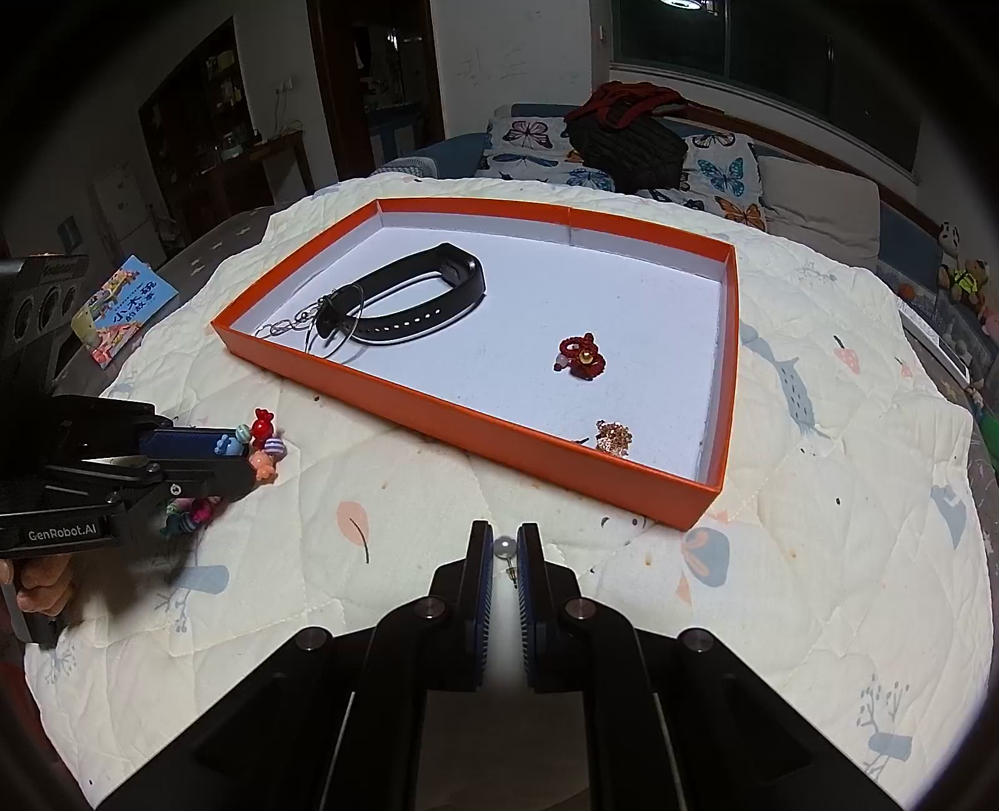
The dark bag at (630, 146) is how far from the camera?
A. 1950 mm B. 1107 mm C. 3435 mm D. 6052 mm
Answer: B. 1107 mm
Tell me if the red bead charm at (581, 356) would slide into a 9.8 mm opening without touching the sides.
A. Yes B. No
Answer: B. No
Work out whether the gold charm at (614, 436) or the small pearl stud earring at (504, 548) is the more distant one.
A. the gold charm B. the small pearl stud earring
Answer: A. the gold charm
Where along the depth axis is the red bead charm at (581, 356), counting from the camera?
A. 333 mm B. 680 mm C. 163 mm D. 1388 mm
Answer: C. 163 mm
